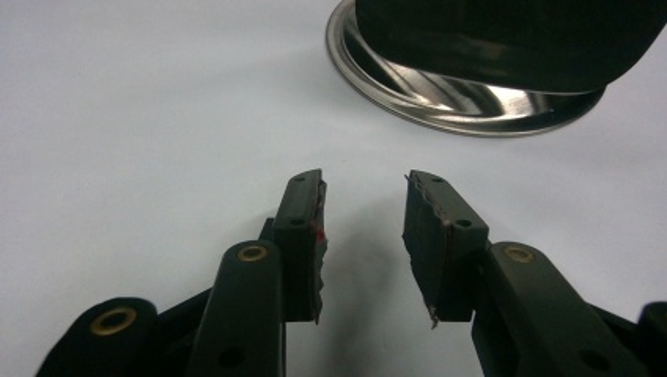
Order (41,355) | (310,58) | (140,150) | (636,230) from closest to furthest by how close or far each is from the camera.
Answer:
(41,355) < (636,230) < (140,150) < (310,58)

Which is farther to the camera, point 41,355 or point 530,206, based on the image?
point 530,206

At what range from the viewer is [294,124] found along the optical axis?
5.99 inches

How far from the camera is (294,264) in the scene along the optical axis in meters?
0.070

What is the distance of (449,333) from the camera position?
103 millimetres

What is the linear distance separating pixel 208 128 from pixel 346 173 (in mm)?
66

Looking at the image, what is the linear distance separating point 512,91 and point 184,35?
0.574ft

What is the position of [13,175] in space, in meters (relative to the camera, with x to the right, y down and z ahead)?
(-0.129, -0.006, 0.137)

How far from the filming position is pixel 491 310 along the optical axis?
0.202ft

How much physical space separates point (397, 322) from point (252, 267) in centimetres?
6.2

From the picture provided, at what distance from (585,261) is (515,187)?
3.4cm

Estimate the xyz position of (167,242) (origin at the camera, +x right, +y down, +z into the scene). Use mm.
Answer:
(-59, 19, 120)

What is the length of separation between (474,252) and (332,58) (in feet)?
0.448

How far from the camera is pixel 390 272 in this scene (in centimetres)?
11.4

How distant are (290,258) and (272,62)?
0.450ft

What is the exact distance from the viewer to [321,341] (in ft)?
0.334

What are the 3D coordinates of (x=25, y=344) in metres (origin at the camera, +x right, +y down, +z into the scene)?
(-0.091, 0.046, 0.101)

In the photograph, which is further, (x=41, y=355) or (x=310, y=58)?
(x=310, y=58)

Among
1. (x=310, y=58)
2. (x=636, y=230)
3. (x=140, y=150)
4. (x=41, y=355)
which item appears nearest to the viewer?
(x=41, y=355)

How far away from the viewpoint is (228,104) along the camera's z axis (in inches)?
6.28

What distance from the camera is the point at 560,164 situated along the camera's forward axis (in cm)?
14.0

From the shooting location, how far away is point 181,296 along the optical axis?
0.357 ft

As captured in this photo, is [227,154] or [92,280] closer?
[92,280]
